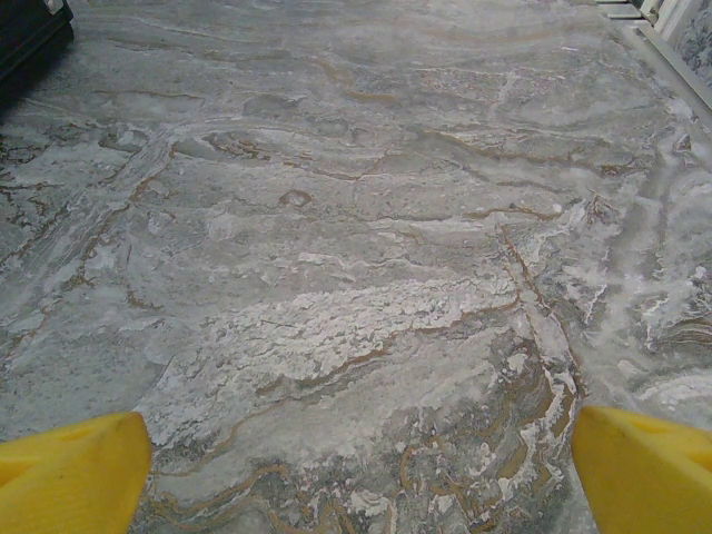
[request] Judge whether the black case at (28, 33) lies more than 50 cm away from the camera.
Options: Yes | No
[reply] No
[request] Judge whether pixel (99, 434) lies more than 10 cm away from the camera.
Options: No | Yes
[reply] No
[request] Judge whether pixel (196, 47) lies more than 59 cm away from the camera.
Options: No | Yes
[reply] No
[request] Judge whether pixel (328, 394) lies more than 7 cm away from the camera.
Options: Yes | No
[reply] Yes
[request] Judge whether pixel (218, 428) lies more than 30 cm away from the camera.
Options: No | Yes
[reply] No
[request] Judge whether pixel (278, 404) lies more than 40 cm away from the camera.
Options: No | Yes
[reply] No
